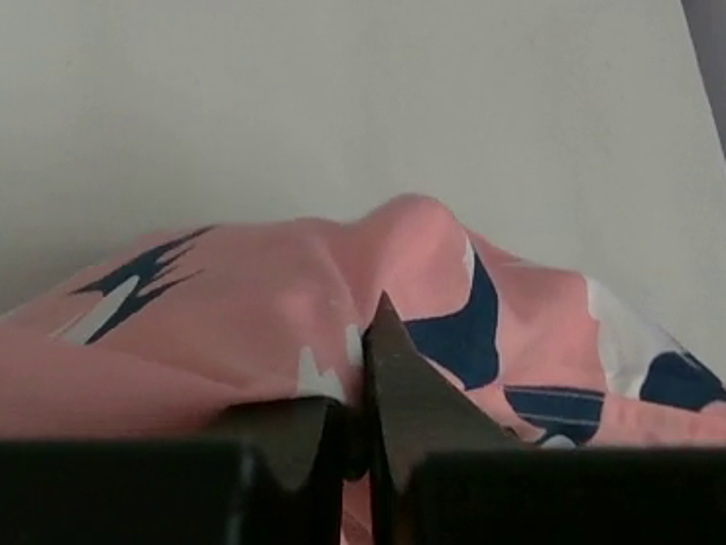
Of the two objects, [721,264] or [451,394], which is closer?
[451,394]

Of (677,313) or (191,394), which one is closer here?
(191,394)

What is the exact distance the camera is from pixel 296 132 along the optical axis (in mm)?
527

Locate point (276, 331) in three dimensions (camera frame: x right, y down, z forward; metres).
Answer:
(-0.013, 0.009, 0.118)

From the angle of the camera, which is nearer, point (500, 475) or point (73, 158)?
point (500, 475)

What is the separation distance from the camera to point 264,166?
0.505 metres

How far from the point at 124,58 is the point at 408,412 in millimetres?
434

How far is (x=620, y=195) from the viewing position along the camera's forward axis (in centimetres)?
72.3

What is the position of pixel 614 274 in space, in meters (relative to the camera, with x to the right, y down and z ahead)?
(0.223, 0.001, 0.684)

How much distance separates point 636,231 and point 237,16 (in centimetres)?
42.2

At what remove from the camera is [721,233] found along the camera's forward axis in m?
0.802

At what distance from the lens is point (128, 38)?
47.0 centimetres

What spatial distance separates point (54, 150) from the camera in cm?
42.7

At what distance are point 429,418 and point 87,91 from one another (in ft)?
1.372

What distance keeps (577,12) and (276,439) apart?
77.3 centimetres

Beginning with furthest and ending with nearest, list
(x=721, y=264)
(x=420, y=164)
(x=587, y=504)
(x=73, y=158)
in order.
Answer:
(x=721, y=264) > (x=420, y=164) > (x=73, y=158) > (x=587, y=504)

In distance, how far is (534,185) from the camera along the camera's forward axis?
654mm

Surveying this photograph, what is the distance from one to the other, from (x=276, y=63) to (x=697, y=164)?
508 mm

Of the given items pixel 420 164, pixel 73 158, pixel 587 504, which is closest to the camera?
pixel 587 504

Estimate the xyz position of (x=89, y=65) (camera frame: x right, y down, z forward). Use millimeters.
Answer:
(-165, -124, 451)

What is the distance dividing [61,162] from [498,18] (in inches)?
16.80

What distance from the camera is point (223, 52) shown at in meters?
0.508

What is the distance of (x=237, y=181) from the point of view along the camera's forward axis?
0.490 metres
